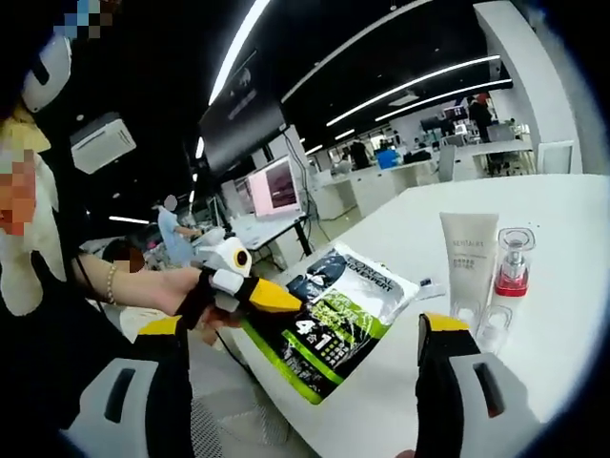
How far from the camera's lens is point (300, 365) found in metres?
0.143

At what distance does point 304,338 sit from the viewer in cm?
16.0

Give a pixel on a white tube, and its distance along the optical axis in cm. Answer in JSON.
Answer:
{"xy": [468, 262], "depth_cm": 13.6}

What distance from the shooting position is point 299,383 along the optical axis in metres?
0.132

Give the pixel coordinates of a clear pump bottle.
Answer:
(513,260)

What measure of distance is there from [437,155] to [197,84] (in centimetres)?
319.1

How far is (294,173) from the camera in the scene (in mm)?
741

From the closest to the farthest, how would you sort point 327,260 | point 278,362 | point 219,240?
point 278,362
point 327,260
point 219,240

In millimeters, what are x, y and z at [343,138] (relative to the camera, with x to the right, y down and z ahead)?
(1145, -2503, 5074)

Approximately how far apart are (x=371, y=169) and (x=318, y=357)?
354.3 cm

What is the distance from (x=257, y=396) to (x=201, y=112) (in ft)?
11.219

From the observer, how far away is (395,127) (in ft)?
15.730

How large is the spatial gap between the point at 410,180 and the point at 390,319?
9.568ft

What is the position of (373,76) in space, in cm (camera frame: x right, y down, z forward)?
(144.1, -309.6, 302.8)

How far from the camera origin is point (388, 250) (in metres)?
0.522

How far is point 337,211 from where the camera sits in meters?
4.001

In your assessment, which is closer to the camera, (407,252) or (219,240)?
(219,240)

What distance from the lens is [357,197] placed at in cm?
308.9

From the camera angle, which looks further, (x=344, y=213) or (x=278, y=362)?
(x=344, y=213)

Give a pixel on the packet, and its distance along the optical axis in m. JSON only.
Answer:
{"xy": [335, 325], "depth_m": 0.162}

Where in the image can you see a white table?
[563,286]
